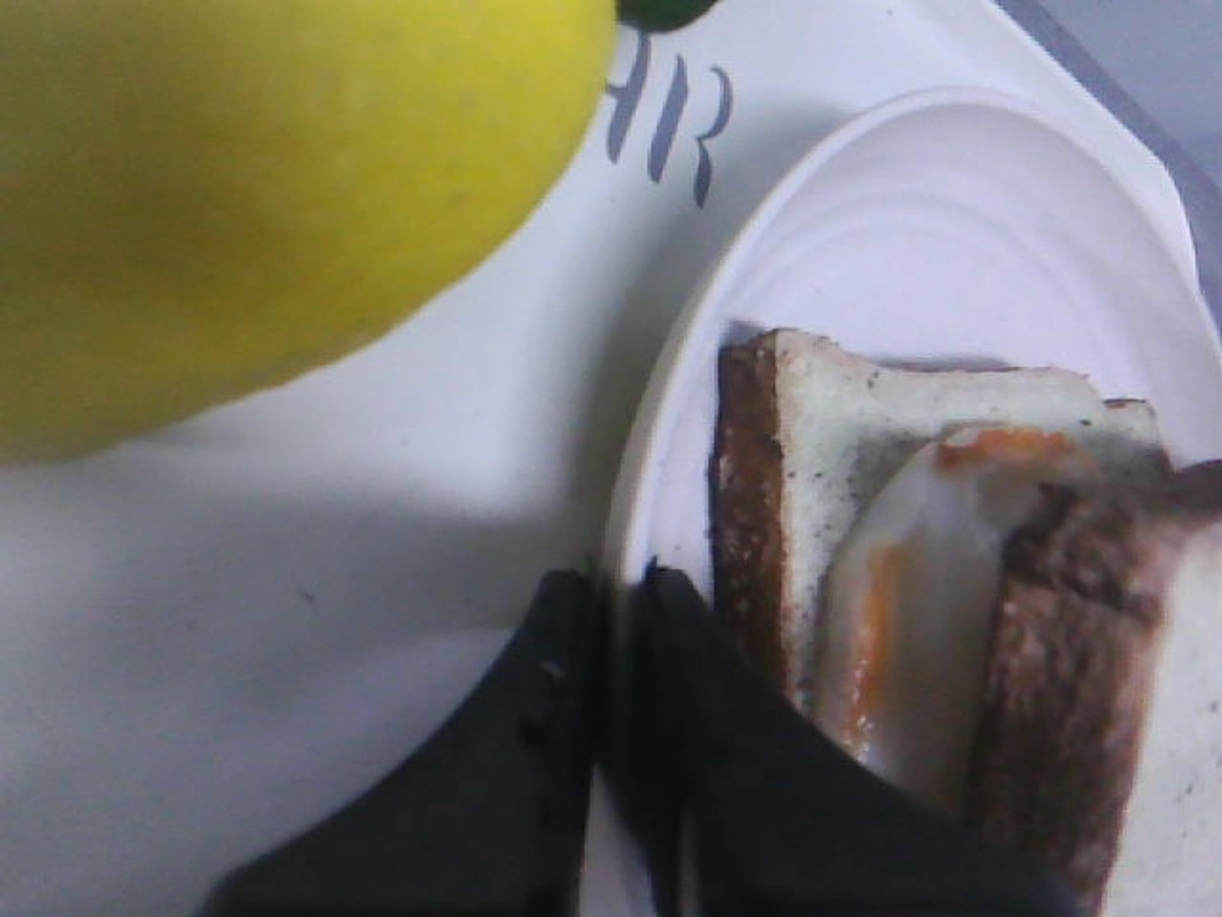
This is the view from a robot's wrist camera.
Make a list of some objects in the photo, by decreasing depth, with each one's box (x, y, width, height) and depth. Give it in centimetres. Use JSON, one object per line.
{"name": "sandwich", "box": [710, 331, 512, 586], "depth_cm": 13.5}
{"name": "yellow fruit", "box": [0, 0, 615, 460], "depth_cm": 6.2}

